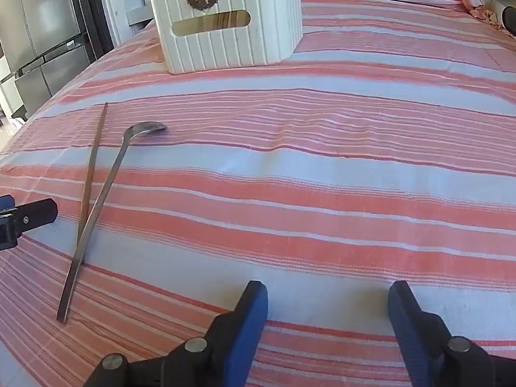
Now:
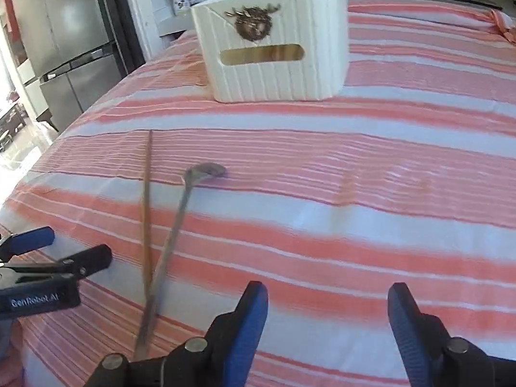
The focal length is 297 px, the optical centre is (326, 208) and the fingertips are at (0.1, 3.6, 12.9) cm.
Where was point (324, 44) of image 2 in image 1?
[270, 8]
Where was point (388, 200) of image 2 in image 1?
[321, 144]
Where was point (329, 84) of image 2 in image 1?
[277, 49]
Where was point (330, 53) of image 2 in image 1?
[276, 18]
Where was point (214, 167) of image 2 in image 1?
[154, 124]
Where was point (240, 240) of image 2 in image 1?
[168, 187]
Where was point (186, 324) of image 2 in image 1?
[109, 270]
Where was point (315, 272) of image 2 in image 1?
[237, 213]
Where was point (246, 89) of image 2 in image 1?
[197, 59]
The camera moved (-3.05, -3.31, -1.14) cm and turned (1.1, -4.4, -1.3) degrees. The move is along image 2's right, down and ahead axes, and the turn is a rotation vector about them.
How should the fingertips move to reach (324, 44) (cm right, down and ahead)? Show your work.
In image 1: (270, 8)
Lens distortion: too large to triangulate
Depth: about 26.4 cm
Right of the camera: about -0.2 cm
Down from the camera: about -16.4 cm
Offset = (right, down, depth) - fingertips = (-0.2, -16.4, 26.4) - (0.1, 3.6, 12.9) = (-0.3, -20.0, 13.5) cm
Is that point where the fingertips would close? no
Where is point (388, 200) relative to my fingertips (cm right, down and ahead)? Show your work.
In image 1: (321, 144)
Lens distortion: small
Corrected for the turn = (321, 144) rotated by (-1.1, 4.4, 1.3) degrees = (345, 150)
Shift in y = 150 - 200 = -50 px
Pixels from centre = 150 - 208 = -58 px
Depth = (focal length * move down - pixels from centre * move ahead) / shift = (297 * (-3.31) - (-58) * (-1.14)) / (-50) = (-983.07 - 66.12) / (-50) = -1049.19 / (-50) = 21.0 cm
Right of the camera = (x - centre x) * depth / focal length = (388 - 326) * 21.0 / 297 = 4.4 cm
Down from the camera = (y - centre y) * depth / focal length = (200 - 208) * 21.0 / 297 = -0.6 cm
Offset = (right, down, depth) - fingertips = (4.4, -0.6, 21.0) - (0.1, 3.6, 12.9) = (4.3, -4.2, 8.1) cm
Is that point where the fingertips would close? no
